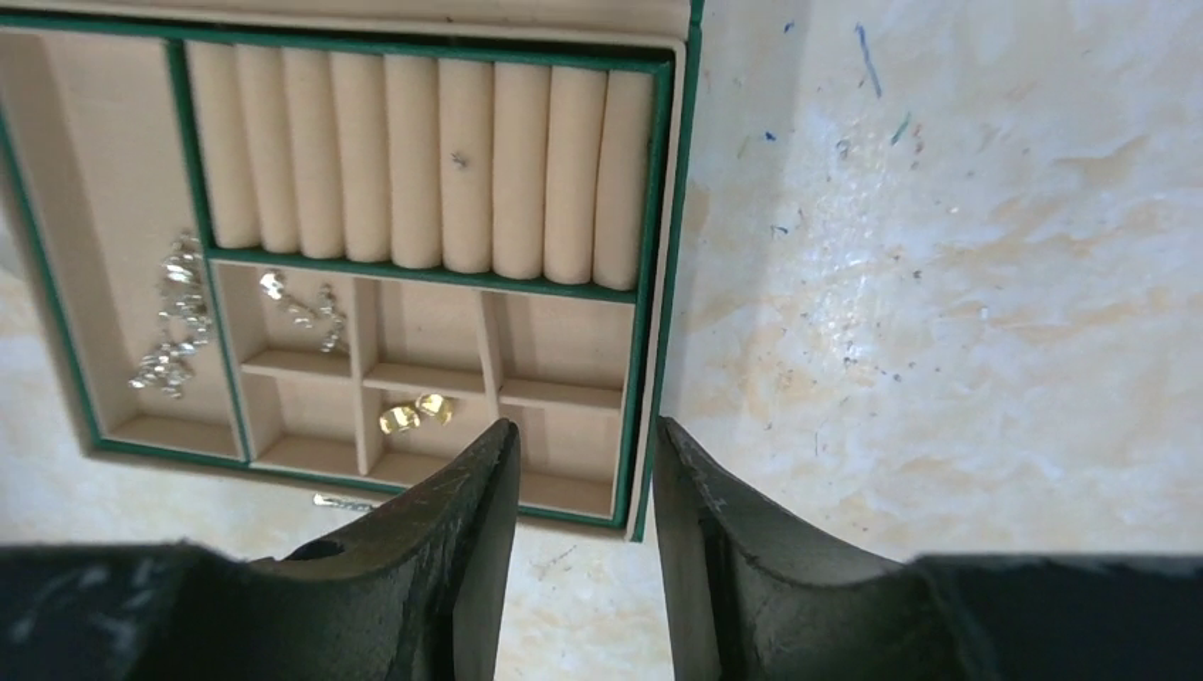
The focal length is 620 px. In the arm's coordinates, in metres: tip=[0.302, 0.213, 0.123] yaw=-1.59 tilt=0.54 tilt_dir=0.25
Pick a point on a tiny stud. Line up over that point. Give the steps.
Tiny stud: pixel (458, 159)
Spot straight below the gripper: (619, 336)
Error right in the image ≈ -0.047 m
Error up in the image ≈ 0.059 m
Image right, in the arm's axes = (cos(yaw), sin(yaw)) = (cos(-1.59), sin(-1.59)) = (-0.019, -1.000)
Image up, in the arm's axes = (-sin(yaw), cos(yaw)) = (1.000, -0.019)
Move = error right * image right + error up * image up = -0.047 * (-0.019, -1.000) + 0.059 * (1.000, -0.019) = (0.060, 0.046) m
New position = tip + move = (0.302, 0.213) + (0.060, 0.046) = (0.362, 0.259) m
Distance to move = sqrt(0.060^2 + 0.046^2) = 0.076 m
Lined up to begin with (within 0.02 m)? 0.076 >= 0.02, so no
